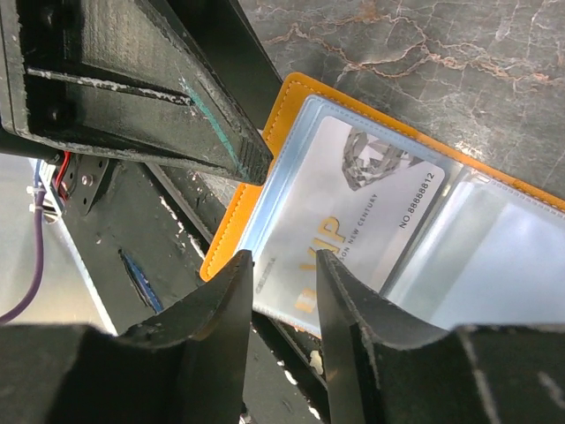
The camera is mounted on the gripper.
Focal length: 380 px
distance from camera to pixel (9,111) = 122mm
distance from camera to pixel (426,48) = 168mm
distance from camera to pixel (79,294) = 351mm
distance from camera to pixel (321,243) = 158mm
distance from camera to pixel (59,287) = 378mm
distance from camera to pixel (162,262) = 277mm
